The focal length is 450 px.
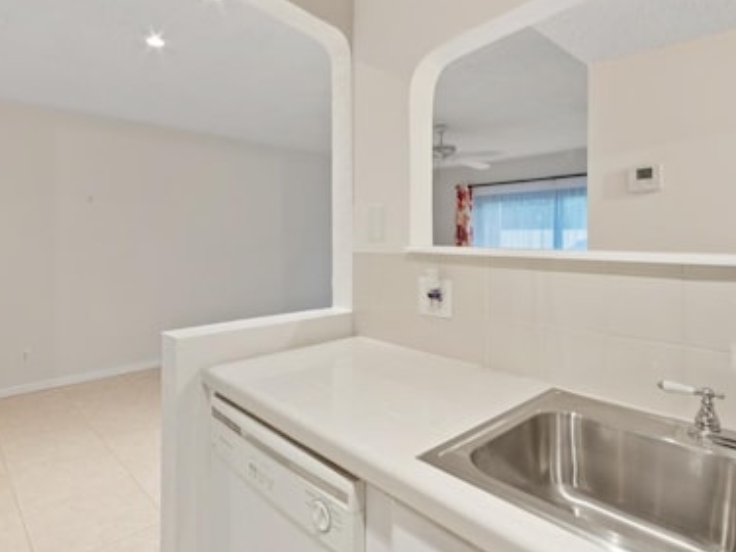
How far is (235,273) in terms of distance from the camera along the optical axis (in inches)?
197

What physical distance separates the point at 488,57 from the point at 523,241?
3826 mm

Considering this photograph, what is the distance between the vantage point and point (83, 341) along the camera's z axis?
3.78m

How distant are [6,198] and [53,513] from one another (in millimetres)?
2556

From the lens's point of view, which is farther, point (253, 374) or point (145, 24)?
point (145, 24)

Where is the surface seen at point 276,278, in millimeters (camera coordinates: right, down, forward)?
(-1159, 16, 5471)

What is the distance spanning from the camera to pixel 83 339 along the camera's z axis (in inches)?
149

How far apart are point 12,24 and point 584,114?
414 cm

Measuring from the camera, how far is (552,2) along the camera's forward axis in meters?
1.22

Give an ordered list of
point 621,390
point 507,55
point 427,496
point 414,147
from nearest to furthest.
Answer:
point 427,496 < point 621,390 < point 414,147 < point 507,55

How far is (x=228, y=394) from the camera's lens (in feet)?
3.97

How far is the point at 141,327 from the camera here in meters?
4.18

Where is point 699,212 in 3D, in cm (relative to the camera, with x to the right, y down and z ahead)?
(155, -32, 232)

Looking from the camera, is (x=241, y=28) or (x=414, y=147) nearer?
(x=414, y=147)

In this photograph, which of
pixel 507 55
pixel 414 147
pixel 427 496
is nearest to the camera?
pixel 427 496

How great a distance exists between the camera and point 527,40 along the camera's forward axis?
2.46 meters

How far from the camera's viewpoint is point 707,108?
228cm

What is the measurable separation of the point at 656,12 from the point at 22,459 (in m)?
3.80

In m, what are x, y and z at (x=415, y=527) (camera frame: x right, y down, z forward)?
(0.07, 0.41, 0.80)

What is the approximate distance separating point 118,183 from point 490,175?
4.73m

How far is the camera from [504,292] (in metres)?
1.35

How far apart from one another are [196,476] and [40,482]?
1.58 meters
